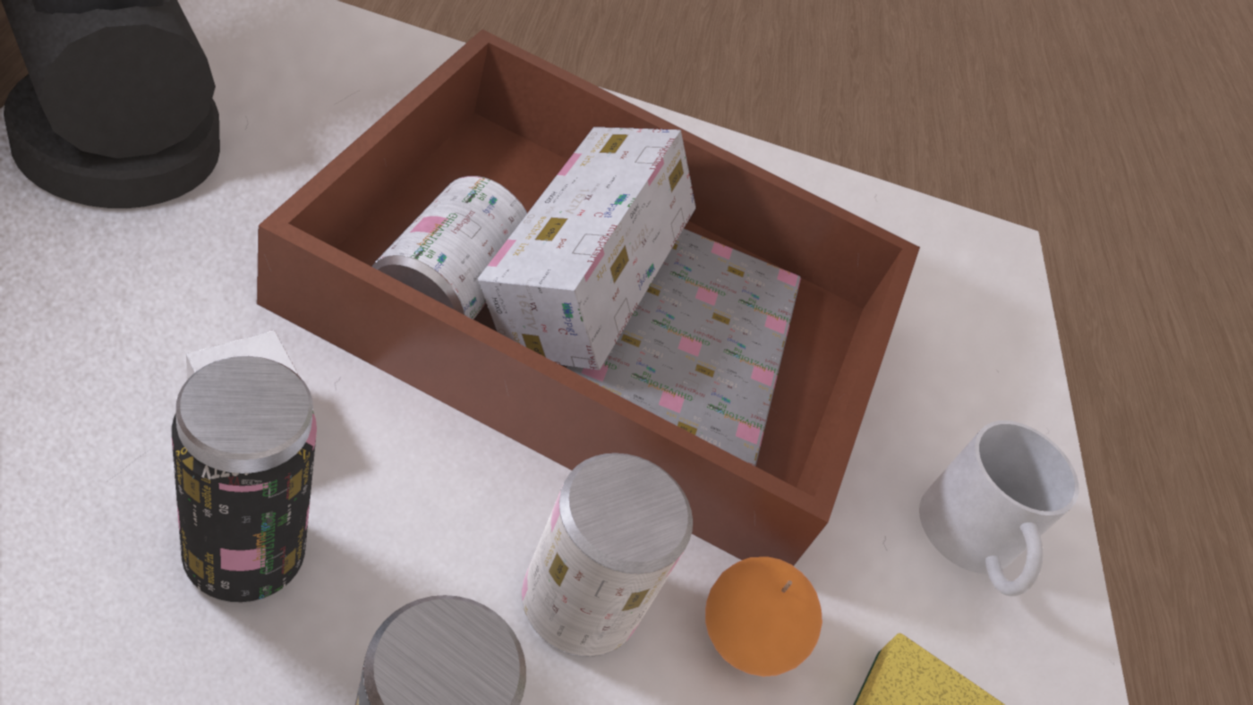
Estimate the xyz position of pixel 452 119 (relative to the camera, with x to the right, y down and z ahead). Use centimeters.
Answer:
(-14.4, -19.2, 86.4)

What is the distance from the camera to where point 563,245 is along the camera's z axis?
2.312ft

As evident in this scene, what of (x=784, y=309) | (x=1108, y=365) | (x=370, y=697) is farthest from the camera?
(x=1108, y=365)

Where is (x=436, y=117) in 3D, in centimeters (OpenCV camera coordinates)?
(-15.0, -18.6, 82.7)

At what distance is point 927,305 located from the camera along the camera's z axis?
91.3cm

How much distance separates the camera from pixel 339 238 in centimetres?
76.1

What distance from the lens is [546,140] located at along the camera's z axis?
897 millimetres

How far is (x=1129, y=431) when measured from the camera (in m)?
1.87

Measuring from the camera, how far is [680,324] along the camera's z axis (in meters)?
0.78

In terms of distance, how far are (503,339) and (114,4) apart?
12.46 inches

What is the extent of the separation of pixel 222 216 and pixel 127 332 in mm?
124

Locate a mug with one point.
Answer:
(989, 515)

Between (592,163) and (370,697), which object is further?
(592,163)

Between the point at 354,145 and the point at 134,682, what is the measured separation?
0.38m

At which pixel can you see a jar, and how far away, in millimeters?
(243,476), 488 millimeters

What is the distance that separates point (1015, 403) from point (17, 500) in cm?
71.7

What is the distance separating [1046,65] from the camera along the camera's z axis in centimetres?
271.2

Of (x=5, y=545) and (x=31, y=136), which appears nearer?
(x=5, y=545)

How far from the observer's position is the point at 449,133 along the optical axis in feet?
2.87
